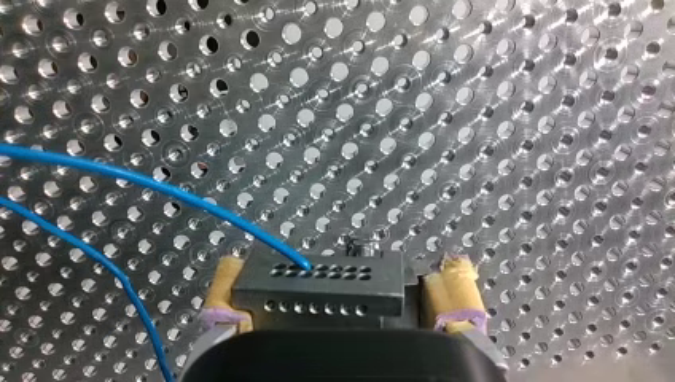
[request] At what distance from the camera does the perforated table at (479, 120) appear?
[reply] 10.0 inches
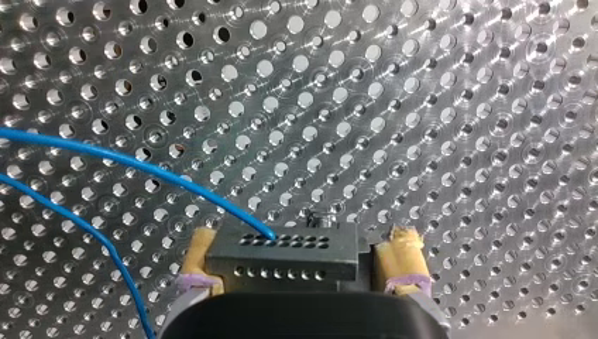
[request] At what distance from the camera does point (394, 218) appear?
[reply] 10.9 inches
